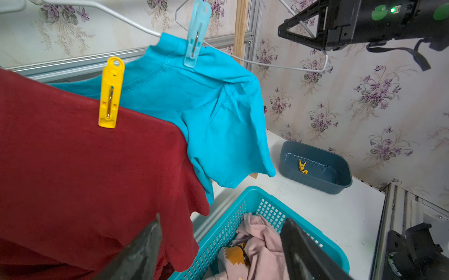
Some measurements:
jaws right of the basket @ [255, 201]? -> nope
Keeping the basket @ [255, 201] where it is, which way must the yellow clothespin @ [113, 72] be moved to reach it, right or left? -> right
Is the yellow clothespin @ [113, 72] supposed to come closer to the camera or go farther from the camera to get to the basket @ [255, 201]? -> farther
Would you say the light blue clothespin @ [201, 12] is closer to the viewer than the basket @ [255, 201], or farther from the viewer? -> closer
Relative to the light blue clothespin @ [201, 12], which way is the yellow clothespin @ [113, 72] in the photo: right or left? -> left
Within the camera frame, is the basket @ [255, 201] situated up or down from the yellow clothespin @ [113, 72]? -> down
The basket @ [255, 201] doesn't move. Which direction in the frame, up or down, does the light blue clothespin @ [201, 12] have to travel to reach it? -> down
